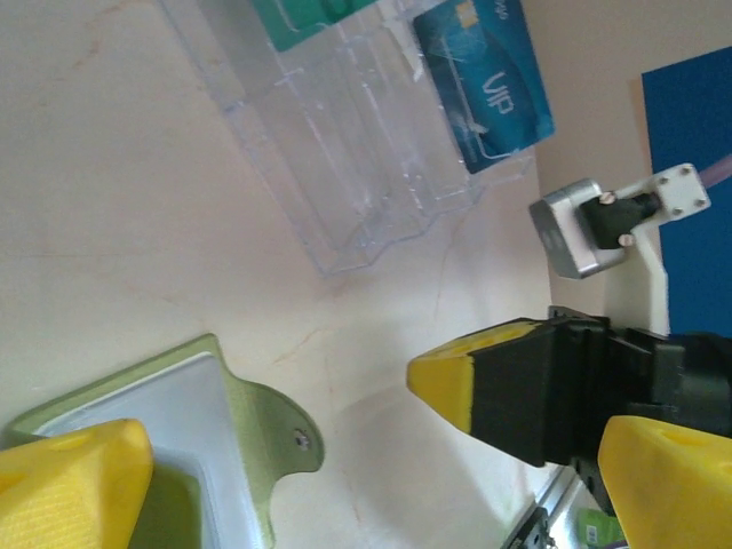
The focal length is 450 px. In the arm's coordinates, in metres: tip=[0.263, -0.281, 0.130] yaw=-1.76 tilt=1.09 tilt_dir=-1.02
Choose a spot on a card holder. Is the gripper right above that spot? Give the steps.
Card holder: at (343, 137)
Going straight down, the gripper lands at: (119, 410)
Error right in the picture: about 0.118 m
Error up in the picture: about 0.151 m
Picture right, in the arm's axes = (cos(yaw), sin(yaw)) = (cos(-1.76), sin(-1.76)) = (-0.188, -0.982)
Picture up, in the arm's axes = (-sin(yaw), cos(yaw)) = (0.982, -0.188)
Move = error right * picture right + error up * picture up = 0.118 * (-0.188, -0.982) + 0.151 * (0.982, -0.188) = (0.126, -0.144) m
Goal = tip + move = (0.263, -0.281) + (0.126, -0.144) = (0.389, -0.425) m
Distance to move = sqrt(0.126^2 + (-0.144)^2) = 0.191 m
Lined up (within 0.02 m)? 0.191 >= 0.02, so no
